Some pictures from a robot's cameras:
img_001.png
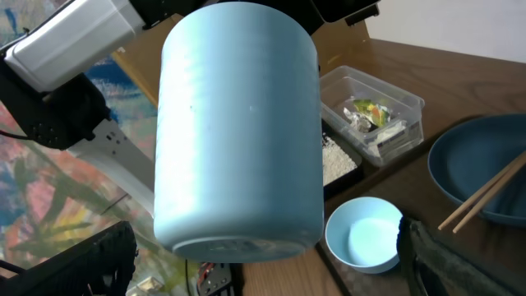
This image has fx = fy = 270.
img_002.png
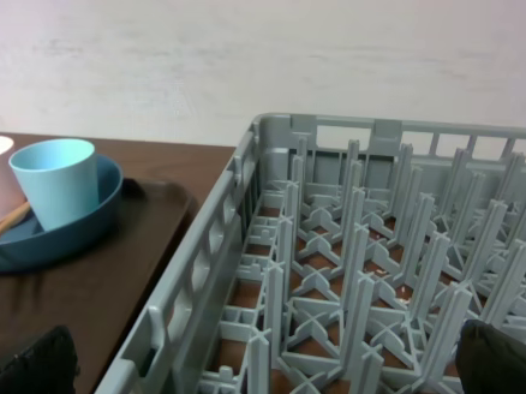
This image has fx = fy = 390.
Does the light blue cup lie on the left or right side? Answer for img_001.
Right.
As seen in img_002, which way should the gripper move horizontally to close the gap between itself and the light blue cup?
Left.
